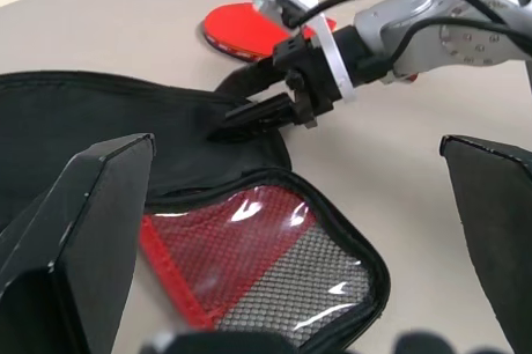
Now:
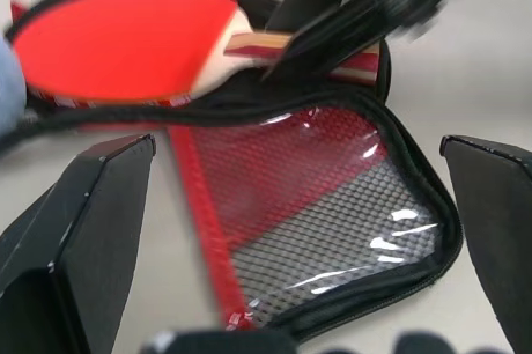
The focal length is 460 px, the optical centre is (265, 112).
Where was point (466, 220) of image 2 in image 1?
on the gripper
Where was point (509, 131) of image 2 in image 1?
hidden
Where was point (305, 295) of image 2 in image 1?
out of view
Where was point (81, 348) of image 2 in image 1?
on the gripper
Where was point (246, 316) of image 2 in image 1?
out of view
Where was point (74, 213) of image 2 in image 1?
on the gripper
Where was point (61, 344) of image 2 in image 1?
on the gripper
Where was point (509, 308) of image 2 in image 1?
on the gripper
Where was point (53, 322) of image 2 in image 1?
on the gripper
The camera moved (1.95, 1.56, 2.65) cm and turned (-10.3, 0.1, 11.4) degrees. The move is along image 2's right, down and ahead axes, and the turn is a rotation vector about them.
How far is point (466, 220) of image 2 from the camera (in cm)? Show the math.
Match in image 1: it moves with the camera, so can't triangulate
Depth by eye ≈ 9.5 cm
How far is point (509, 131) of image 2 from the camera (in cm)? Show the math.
Match in image 1: hidden, so can't triangulate
Depth by eye ≈ 26.4 cm
